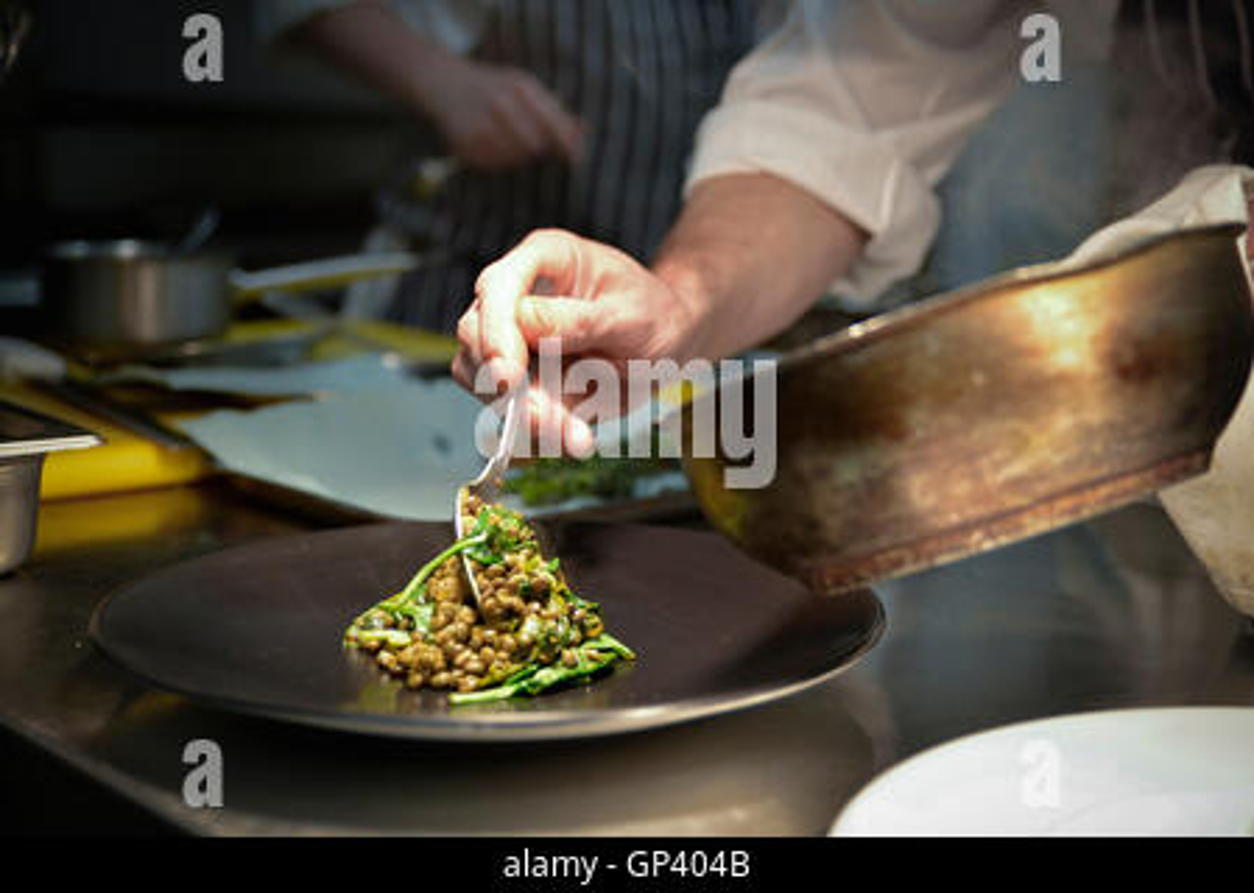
The food on plate at (492, 629) width?
about 4 in

Give me the range from the camera to the metal spoon.
about 38 in

Can you tell how far the food on plate at (492, 629) is from the camera?
about 34 in

